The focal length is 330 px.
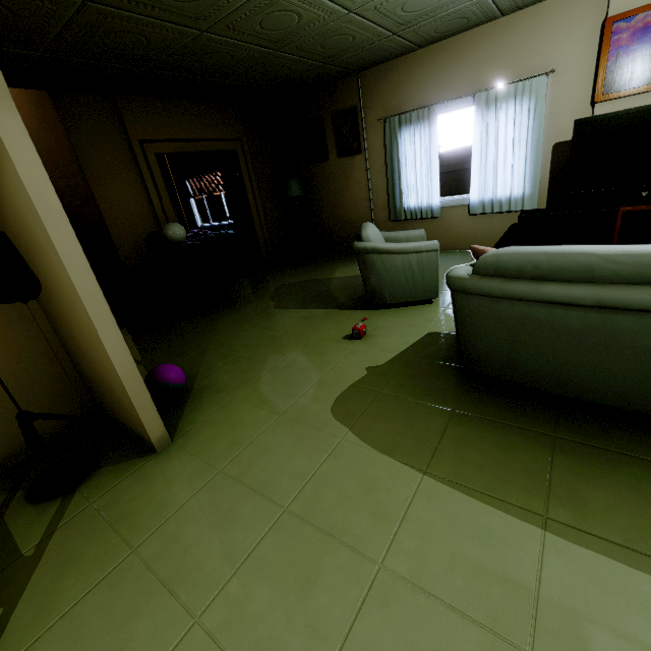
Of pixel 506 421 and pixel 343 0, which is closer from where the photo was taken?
pixel 506 421

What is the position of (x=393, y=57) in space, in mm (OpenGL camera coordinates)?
(964, 3818, -4637)

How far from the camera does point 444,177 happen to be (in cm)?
937

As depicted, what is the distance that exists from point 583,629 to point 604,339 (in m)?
1.17

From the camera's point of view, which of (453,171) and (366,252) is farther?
(453,171)

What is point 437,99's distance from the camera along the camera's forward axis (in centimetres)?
462

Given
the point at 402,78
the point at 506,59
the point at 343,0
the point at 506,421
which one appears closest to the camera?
the point at 506,421

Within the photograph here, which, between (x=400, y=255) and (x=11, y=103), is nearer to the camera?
(x=11, y=103)

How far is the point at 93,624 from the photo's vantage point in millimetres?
1247

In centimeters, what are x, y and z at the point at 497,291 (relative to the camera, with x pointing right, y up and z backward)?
(93, 18, -175)

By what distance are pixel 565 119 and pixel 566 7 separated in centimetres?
110

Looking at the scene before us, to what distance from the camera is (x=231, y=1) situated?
103 inches

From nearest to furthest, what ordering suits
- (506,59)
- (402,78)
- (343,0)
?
(343,0)
(506,59)
(402,78)

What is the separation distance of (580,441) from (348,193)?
5.40m

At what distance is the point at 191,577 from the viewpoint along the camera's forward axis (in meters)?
1.34

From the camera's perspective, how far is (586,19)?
140 inches

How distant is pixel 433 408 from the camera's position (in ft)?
6.63

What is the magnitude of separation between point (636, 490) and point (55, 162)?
20.8 ft

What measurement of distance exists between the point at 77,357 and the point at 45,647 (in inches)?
60.5

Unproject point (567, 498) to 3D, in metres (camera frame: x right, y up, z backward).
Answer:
(1.03, -0.74, -1.38)

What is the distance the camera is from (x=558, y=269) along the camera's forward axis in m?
1.61

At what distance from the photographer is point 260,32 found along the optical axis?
10.5 ft

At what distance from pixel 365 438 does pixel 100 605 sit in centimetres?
136
